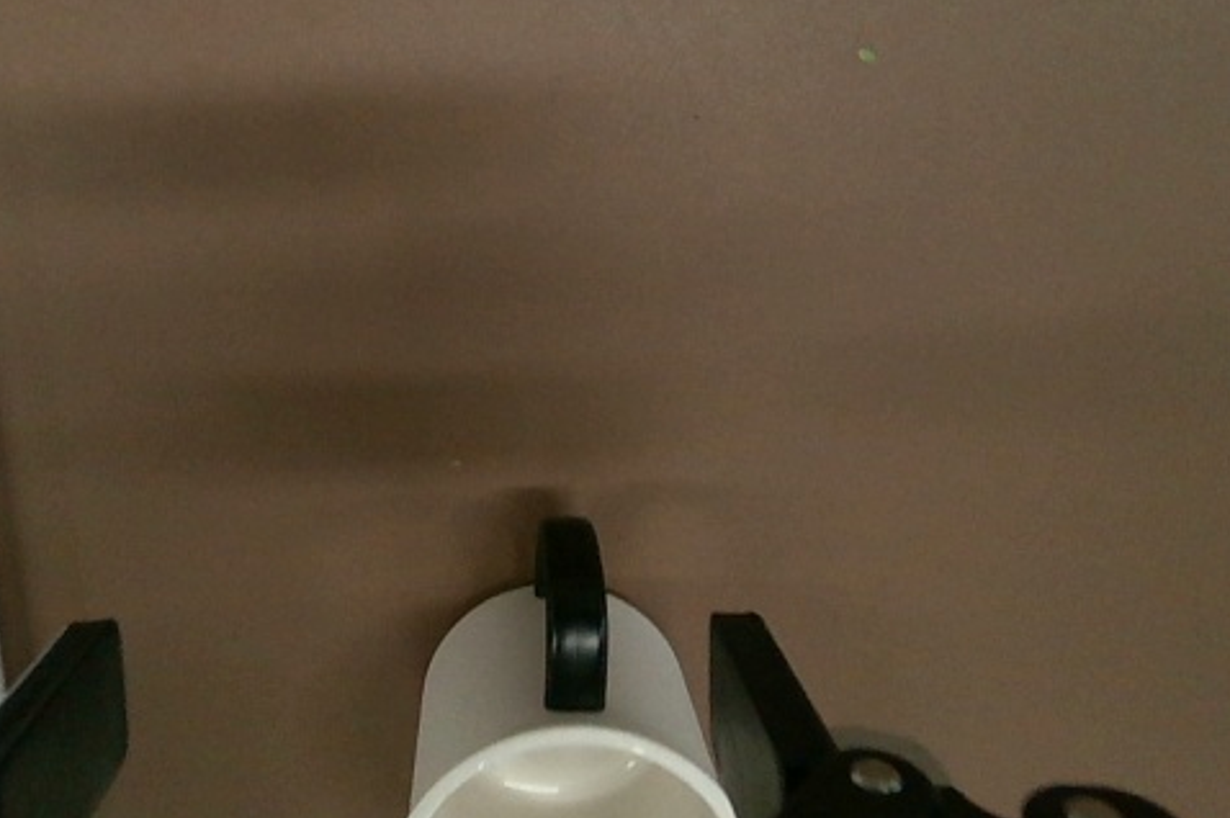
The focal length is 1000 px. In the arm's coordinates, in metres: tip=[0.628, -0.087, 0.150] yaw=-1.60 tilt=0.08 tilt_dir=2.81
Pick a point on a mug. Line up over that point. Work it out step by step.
Mug: at (564, 770)
Spot straight below the gripper: (454, 368)
Gap right in the picture ≈ 0.035 m
Gap up in the picture ≈ -0.142 m
Picture right, in the arm's axes = (cos(yaw), sin(yaw)) = (cos(-1.60), sin(-1.60)) = (-0.029, -1.000)
Picture up, in the arm's axes = (-sin(yaw), cos(yaw)) = (1.000, -0.029)
Move = gap right × picture right + gap up × picture up = 0.035 × (-0.029, -1.000) + (-0.142) × (1.000, -0.029) = (-0.143, -0.031) m
New position = tip + move = (0.628, -0.087) + (-0.143, -0.031) = (0.485, -0.118) m
Distance to move = √((-0.143)² + (-0.031)²) = 0.146 m
Already lined up (within 0.02 m)? 0.146 ≥ 0.02, so no
